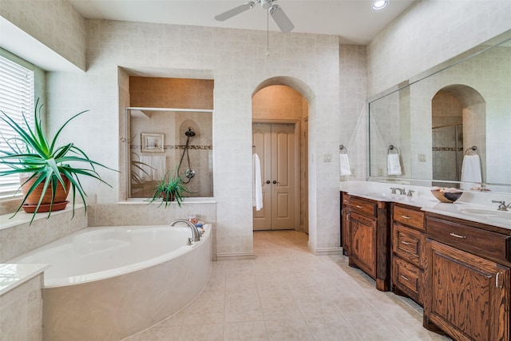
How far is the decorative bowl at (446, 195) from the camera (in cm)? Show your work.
Opposite edges: (430, 191), (462, 194)
Actual size ≈ 26.2 cm
Apparent size = sqrt((462 - 430)^2 + (194 - 191)^2) = 32 px
Focal length ≈ 240 px
Distance = focal length * actual size / apparent size = 240 * 26.2 / 32 = 196.5 cm
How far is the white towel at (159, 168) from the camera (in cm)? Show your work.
Opposite edges: (159, 155), (160, 180)
Actual size ≈ 33.4 cm
Apparent size = sqrt((160 - 159)^2 + (180 - 155)^2) = 25 px
Distance = focal length * actual size / apparent size = 240 * 33.4 / 25 = 320.6 cm
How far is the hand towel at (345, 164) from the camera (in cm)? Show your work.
Opposite edges: (342, 153), (346, 175)
Actual size ≈ 31.3 cm
Apparent size = sqrt((346 - 342)^2 + (175 - 153)^2) = 22 px
Distance = focal length * actual size / apparent size = 240 * 31.3 / 22 = 341.5 cm
